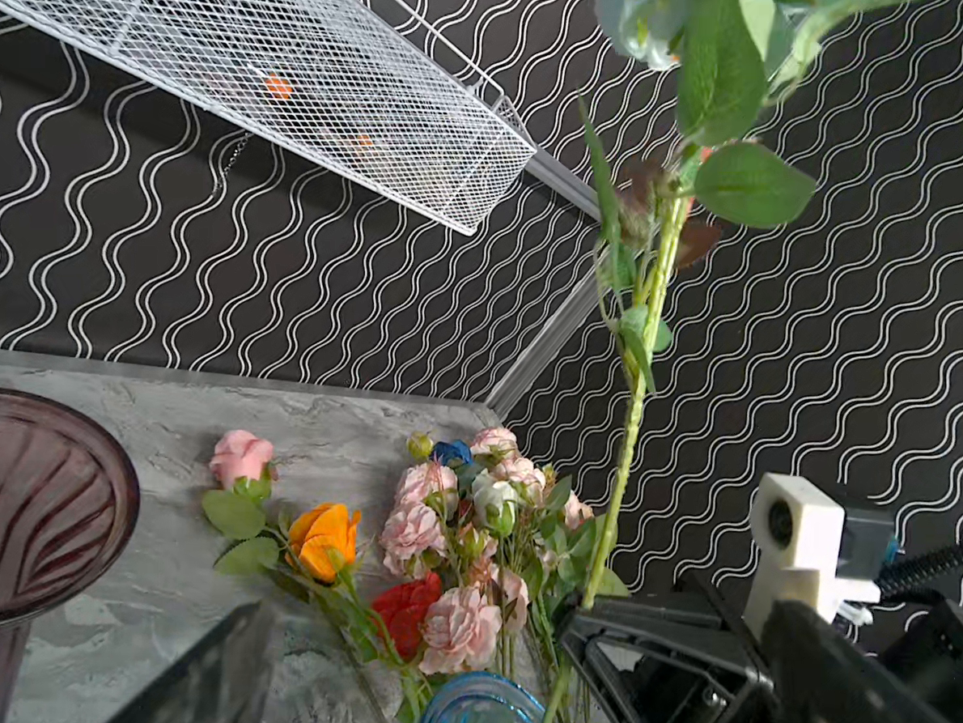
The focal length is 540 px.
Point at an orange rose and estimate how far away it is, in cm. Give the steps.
Pixel: (324, 530)
Edges: (305, 514), (352, 563)
Size in the image = √((352 - 305)² + (563 - 514)²) = 68 px
Physical size ≈ 6.1 cm
Depth = focal length × physical size / size in the image = 540 × 6.1 / 68 = 48.4 cm
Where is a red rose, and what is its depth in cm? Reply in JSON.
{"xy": [405, 601], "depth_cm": 51.5}
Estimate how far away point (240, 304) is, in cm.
60.6
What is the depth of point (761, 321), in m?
0.822
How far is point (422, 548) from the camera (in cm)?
57.2
